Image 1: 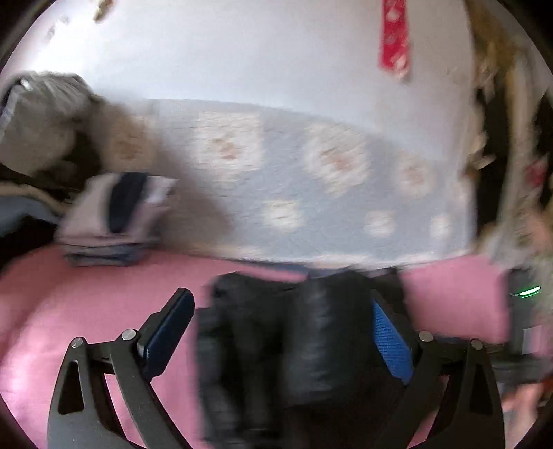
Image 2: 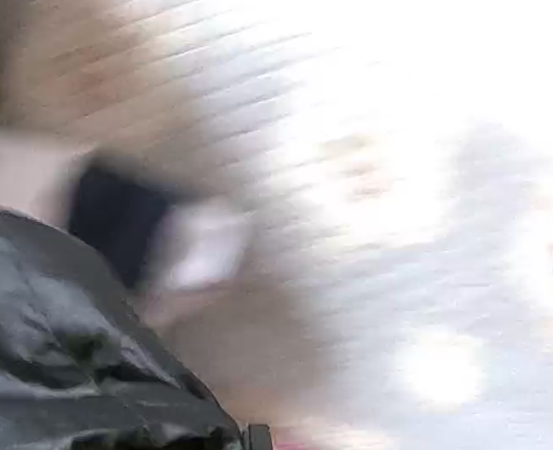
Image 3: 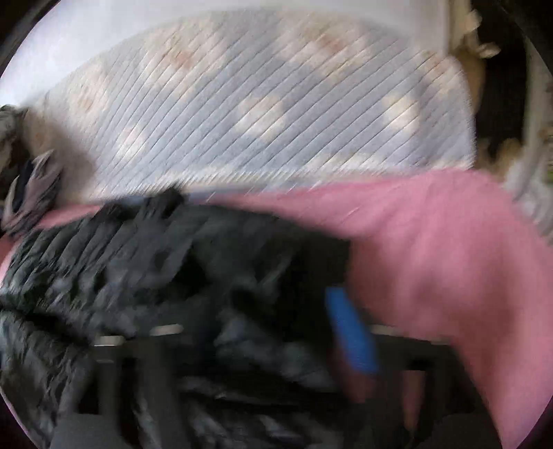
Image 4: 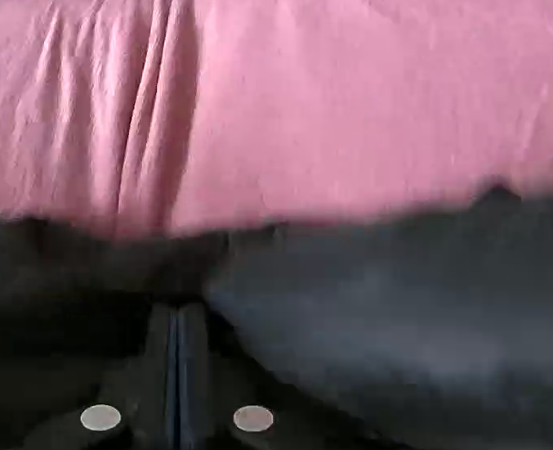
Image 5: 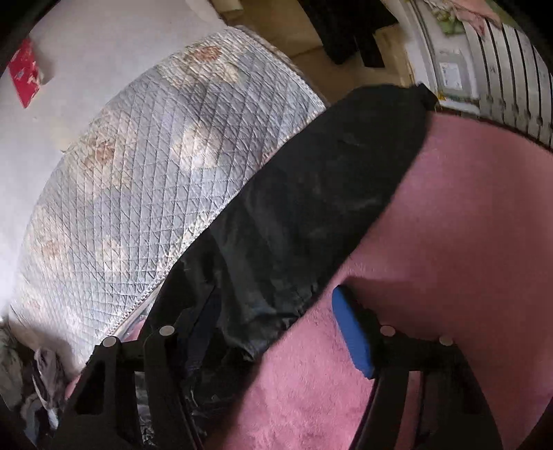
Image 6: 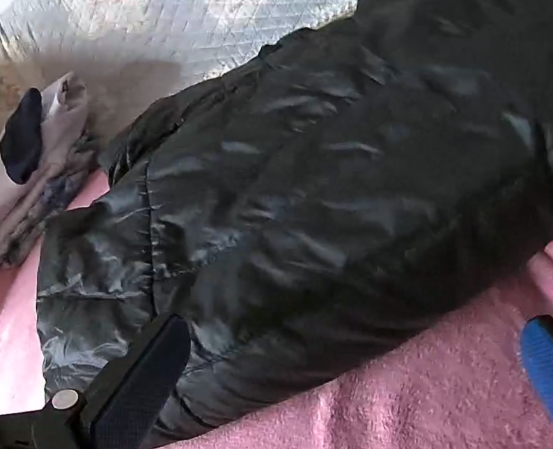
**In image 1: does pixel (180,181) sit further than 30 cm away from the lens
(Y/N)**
Y

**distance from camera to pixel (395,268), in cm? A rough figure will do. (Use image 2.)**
It's about 55 cm away.

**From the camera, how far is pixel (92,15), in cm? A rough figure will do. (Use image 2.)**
Estimated at 51 cm.

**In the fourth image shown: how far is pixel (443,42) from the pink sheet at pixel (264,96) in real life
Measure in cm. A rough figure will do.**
It's about 6 cm.

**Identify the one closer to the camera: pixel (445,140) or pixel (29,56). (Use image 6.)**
Pixel (445,140) is closer.

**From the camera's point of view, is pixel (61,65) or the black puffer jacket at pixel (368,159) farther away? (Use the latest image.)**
pixel (61,65)

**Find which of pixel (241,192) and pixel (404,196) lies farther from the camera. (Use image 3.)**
Pixel (241,192), by depth.

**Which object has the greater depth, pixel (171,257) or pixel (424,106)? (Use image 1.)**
Pixel (424,106) is deeper.

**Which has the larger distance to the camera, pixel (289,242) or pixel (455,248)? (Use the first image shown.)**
Pixel (455,248) is further.

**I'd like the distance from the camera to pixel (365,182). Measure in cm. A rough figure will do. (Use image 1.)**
Around 57 cm.

